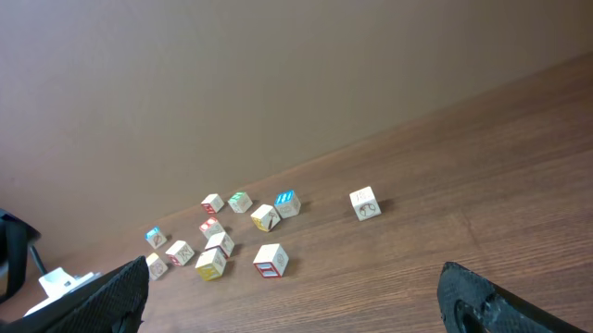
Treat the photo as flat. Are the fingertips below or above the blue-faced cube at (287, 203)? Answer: below
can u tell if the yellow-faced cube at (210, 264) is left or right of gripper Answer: left
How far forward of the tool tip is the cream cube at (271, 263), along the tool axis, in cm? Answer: 21.1
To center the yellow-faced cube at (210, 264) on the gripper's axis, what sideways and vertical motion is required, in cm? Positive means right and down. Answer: -11.9, 23.1
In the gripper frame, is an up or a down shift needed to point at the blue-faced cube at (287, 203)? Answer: down
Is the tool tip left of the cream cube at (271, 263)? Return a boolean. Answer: false
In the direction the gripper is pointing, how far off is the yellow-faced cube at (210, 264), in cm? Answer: 25.5
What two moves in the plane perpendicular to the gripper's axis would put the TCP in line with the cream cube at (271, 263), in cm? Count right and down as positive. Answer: -2.9, 18.8
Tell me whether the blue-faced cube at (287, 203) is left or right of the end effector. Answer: left
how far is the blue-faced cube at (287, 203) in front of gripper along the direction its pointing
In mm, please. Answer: 334
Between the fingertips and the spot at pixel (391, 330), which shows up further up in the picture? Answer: the fingertips
